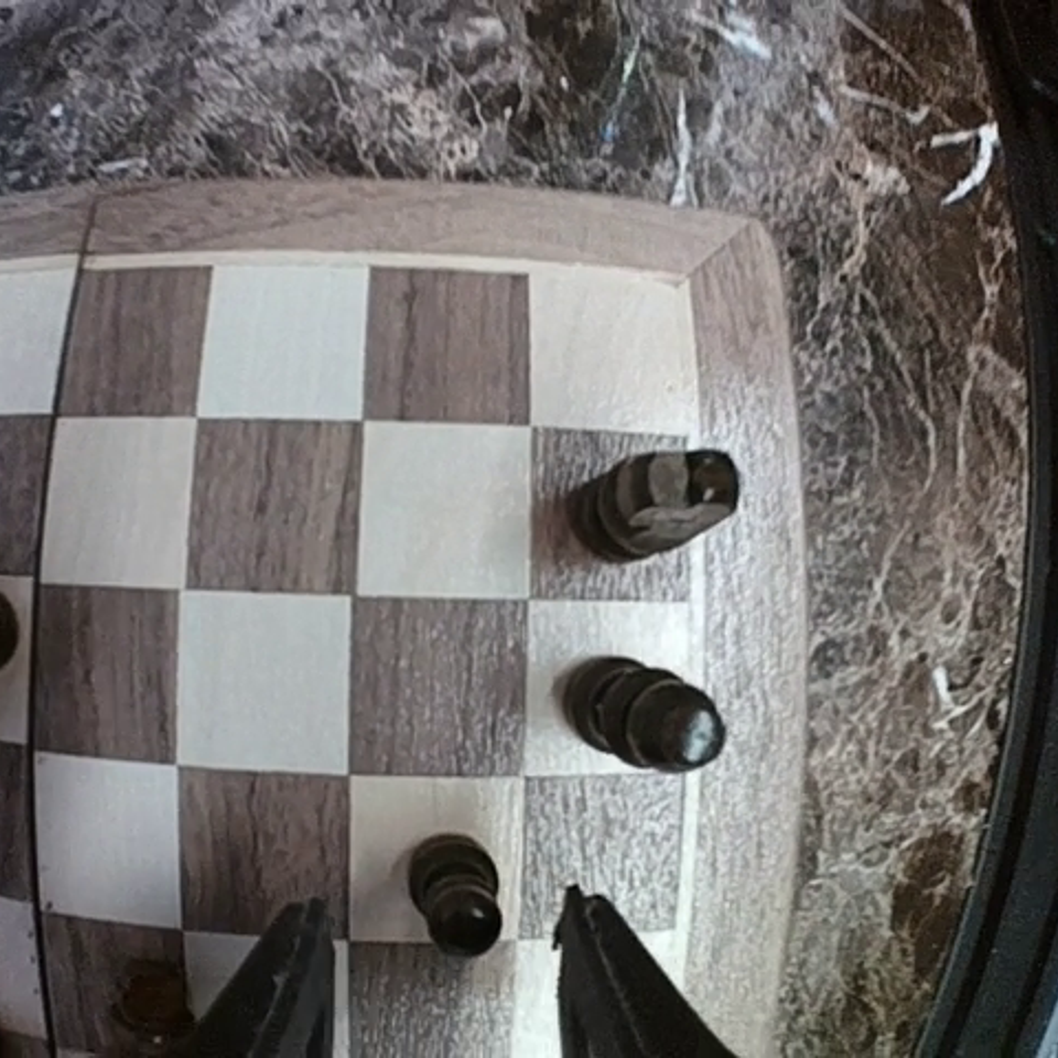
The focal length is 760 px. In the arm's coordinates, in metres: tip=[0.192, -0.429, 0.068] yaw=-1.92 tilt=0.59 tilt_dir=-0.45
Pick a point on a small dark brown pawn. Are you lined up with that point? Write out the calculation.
Small dark brown pawn: pixel (455, 893)
Going straight down, the gripper lands at: (445, 924)
Error right in the picture ≈ 0.001 m
Error up in the picture ≈ 0.005 m
Picture right, in the arm's axes = (cos(yaw), sin(yaw)) = (cos(-1.92), sin(-1.92)) = (-0.342, -0.940)
Picture up, in the arm's axes = (-sin(yaw), cos(yaw)) = (0.940, -0.342)
Move = error right × picture right + error up × picture up = 0.001 × (-0.342, -0.940) + 0.005 × (0.940, -0.342) = (0.004, -0.003) m
New position = tip + move = (0.192, -0.429) + (0.004, -0.003) = (0.196, -0.432) m
Distance to move = √(0.004² + (-0.003)²) = 0.005 m
Lined up (within 0.02 m)? 0.005 < 0.02, so yes
